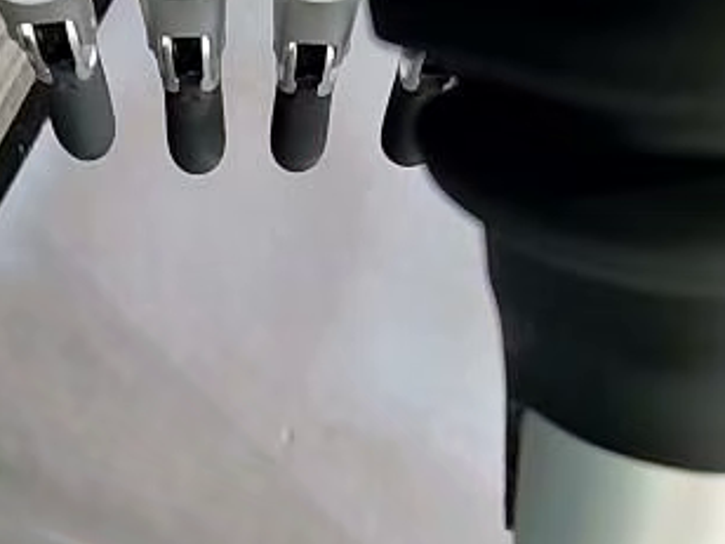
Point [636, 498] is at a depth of 3 in.
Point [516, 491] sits 3 in from the camera.
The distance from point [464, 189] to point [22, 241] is 34 in.
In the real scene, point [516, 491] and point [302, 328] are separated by 27 in, point to point.
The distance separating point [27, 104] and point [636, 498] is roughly 38 in.
